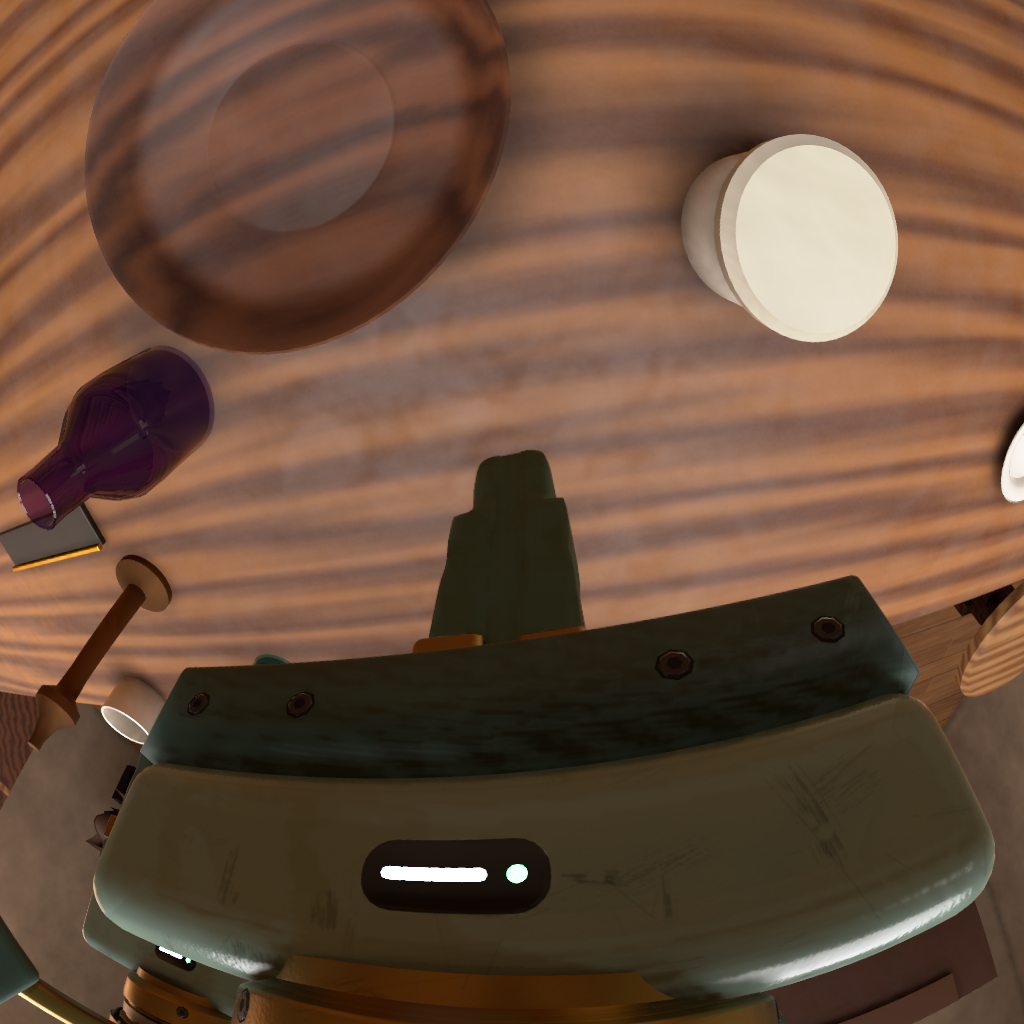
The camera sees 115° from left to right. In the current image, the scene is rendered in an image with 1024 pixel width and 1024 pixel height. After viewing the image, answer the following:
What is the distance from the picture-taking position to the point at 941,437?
0.32m

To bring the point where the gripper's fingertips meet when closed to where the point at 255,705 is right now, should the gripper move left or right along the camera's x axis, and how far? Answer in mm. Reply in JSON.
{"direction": "left", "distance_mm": 40}

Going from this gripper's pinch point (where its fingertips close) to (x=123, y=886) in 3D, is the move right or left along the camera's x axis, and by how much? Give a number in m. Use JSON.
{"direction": "left", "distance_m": 0.051}

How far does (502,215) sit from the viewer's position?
0.26 meters

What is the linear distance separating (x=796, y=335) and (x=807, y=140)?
0.10 metres

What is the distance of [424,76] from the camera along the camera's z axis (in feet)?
0.67

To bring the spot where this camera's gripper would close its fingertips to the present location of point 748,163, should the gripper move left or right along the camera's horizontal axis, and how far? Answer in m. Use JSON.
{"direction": "right", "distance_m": 0.106}

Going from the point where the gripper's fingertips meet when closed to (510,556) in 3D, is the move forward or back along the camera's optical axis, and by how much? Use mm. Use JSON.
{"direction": "back", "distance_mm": 47}

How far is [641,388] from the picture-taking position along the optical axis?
32.0cm

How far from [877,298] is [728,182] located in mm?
100

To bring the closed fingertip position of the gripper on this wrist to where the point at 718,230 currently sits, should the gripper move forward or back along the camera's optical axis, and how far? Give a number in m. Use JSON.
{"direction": "forward", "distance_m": 0.046}

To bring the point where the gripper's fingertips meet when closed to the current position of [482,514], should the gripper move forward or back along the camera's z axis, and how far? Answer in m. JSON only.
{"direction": "back", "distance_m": 0.033}

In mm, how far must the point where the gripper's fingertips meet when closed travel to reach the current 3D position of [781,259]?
173

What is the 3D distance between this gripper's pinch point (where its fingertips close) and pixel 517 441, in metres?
0.19

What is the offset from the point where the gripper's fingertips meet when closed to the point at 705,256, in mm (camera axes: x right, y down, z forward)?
(103, -129, 86)

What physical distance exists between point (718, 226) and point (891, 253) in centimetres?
9.9

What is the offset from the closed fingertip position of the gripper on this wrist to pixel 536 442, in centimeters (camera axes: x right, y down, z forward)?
(1.5, -3.8, 19.0)

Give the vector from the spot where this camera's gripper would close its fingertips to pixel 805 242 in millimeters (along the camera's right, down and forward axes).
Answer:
(138, -119, 39)

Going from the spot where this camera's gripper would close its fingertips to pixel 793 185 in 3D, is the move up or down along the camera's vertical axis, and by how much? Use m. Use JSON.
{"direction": "up", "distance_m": 0.142}

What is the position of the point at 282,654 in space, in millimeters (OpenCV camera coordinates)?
(-235, 146, 472)
